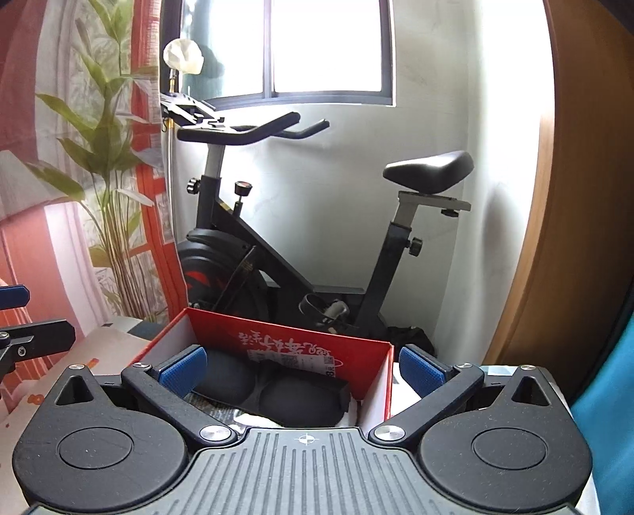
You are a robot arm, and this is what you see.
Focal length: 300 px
1. Which is the closer of the two, the red box seen at (x=285, y=337) or the surface at (x=323, y=78)?
the red box seen at (x=285, y=337)
2. Which is the closer of the two, the surface at (x=439, y=89) or the surface at (x=398, y=308)?
the surface at (x=439, y=89)
3. Which is the closer of the two, the surface at (x=323, y=174) or the surface at (x=270, y=130)?
the surface at (x=270, y=130)
4. Which is the closer of the two, the surface at (x=263, y=370) or the surface at (x=495, y=423)?
the surface at (x=495, y=423)
5. Now find how far the red box seen at (x=285, y=337) is from the surface at (x=323, y=78).
109.0 cm
6. The surface at (x=263, y=370) is how far from the surface at (x=495, y=423)?
35.9 cm
